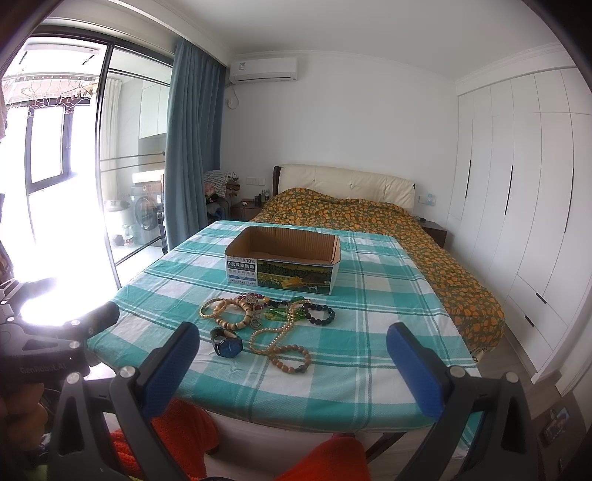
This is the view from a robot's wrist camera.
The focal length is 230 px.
1. Judge whether the point at (446, 230) lies more than 5 m away from the camera. Answer yes or no.
no
2. Is the point at (96, 245) or the point at (226, 112) the nearer one?
point at (96, 245)
3. How far back from the lens is the point at (378, 387) in m? Roughly is fine. Just the number.
0.3
4. the point at (334, 231) vs the point at (239, 138), which is further away
point at (239, 138)
5. What is the depth value of the point at (457, 241) in m? Roughly is fine. Just the number.
2.3
6. need distance the point at (96, 245) to the point at (334, 231)
(Unit: m) Roughly is fine. Just the number.
1.9
7. I'm wondering how far the point at (446, 230) is from the point at (226, 112). (Unit: m) Roughly is fine. Just the number.
3.2
